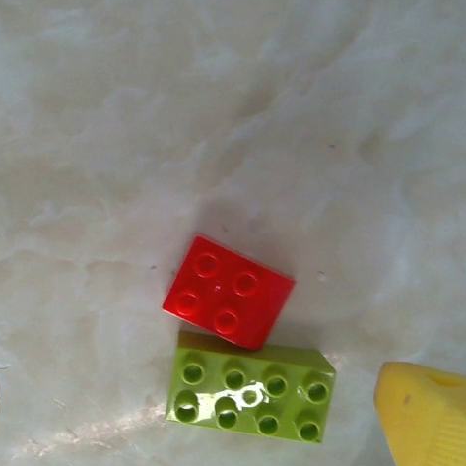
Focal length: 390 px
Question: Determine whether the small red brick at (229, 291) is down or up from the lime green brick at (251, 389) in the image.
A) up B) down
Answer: A

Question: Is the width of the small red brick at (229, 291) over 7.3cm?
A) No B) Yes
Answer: A

